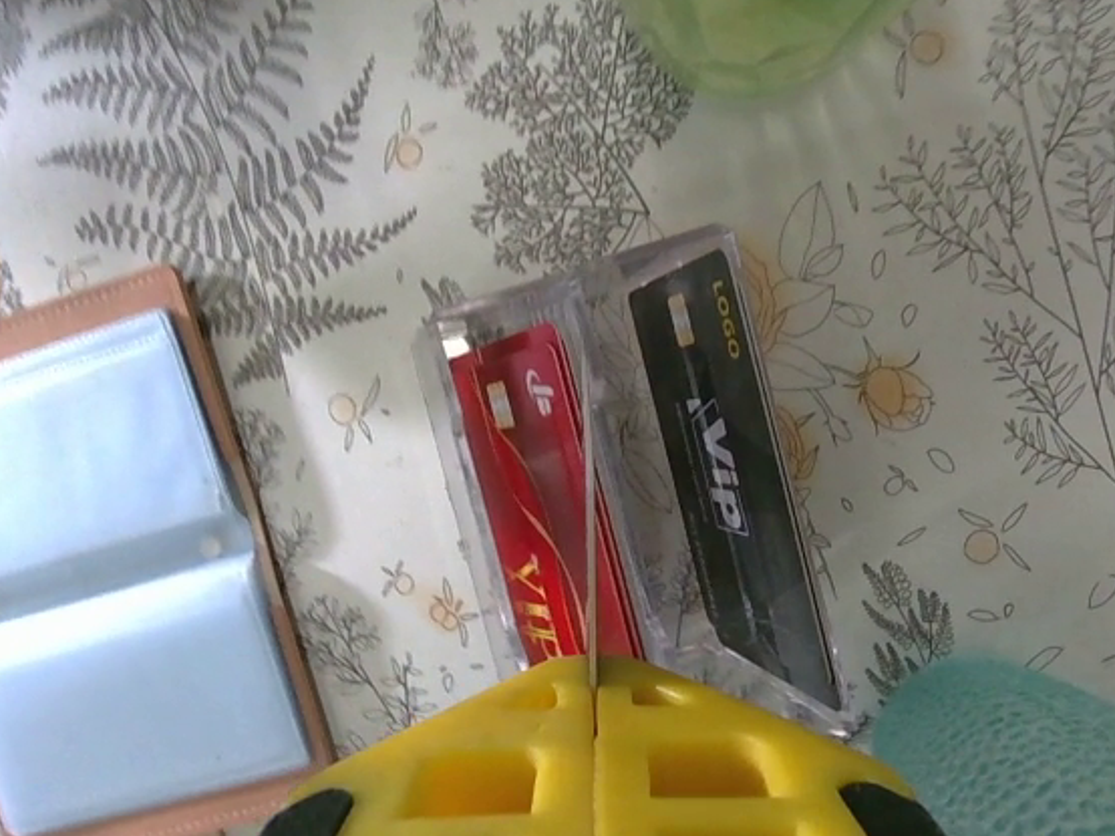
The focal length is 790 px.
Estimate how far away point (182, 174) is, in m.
0.222
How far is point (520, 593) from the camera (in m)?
0.194
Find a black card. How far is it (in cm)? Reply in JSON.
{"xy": [691, 325], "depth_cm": 16.5}
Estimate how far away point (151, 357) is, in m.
0.215
